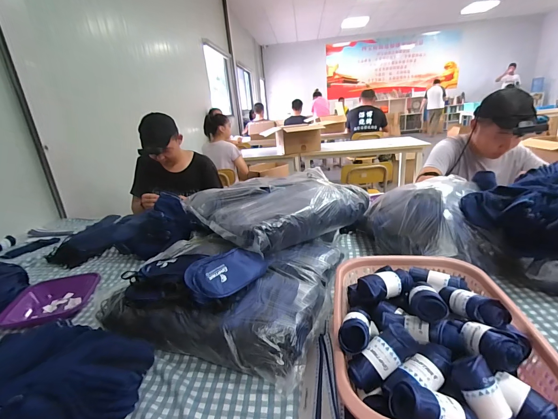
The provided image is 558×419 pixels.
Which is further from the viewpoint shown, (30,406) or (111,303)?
(111,303)

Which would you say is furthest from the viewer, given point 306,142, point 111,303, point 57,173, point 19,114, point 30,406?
point 306,142

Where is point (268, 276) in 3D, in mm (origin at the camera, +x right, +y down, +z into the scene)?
(-22, 141, 617)

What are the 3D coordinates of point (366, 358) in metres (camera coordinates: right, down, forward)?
(0.115, 0.197, 0.389)

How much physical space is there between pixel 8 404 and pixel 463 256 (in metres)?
0.840

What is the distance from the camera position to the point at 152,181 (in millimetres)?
1625

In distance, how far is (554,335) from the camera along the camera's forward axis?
53.3 centimetres

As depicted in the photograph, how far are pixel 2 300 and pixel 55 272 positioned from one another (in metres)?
0.200

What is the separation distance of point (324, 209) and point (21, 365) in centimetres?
66.3

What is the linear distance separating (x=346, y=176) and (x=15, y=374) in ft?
6.897

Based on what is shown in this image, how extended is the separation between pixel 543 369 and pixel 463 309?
106 millimetres

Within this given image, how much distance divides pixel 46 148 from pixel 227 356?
4.563 feet

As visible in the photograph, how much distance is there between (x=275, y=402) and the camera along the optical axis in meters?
0.456

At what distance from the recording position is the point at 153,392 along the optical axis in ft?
1.609

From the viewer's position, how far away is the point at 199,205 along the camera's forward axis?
3.004 ft

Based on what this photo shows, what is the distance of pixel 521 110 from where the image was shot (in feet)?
3.694

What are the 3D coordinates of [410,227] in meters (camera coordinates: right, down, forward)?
(0.335, 0.045, 0.747)

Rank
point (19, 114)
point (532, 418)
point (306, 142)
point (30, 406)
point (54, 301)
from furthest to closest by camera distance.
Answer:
1. point (306, 142)
2. point (19, 114)
3. point (54, 301)
4. point (30, 406)
5. point (532, 418)

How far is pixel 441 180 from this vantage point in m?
0.870

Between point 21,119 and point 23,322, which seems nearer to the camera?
point 23,322

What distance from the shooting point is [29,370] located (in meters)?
0.462

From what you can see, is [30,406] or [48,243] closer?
[30,406]

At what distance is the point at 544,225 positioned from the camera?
590 mm
